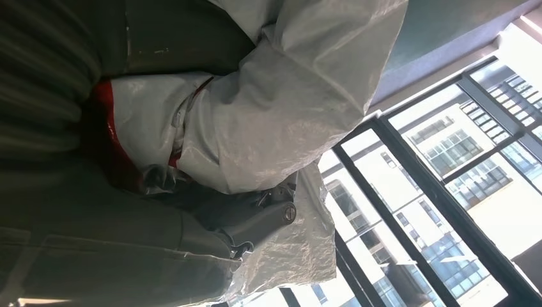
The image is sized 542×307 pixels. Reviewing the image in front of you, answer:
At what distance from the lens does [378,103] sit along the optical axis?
10.377ft

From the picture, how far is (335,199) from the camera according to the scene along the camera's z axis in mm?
3161
